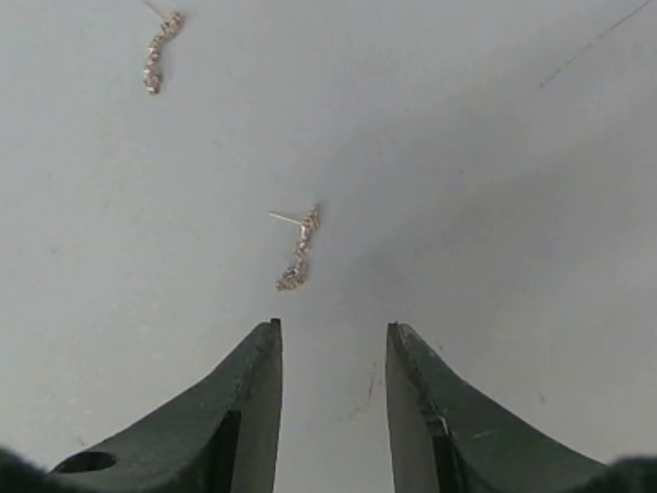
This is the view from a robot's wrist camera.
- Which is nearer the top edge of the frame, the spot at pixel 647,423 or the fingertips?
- the fingertips
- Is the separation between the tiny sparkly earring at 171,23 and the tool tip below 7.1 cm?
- no
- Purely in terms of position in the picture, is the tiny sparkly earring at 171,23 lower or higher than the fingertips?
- higher
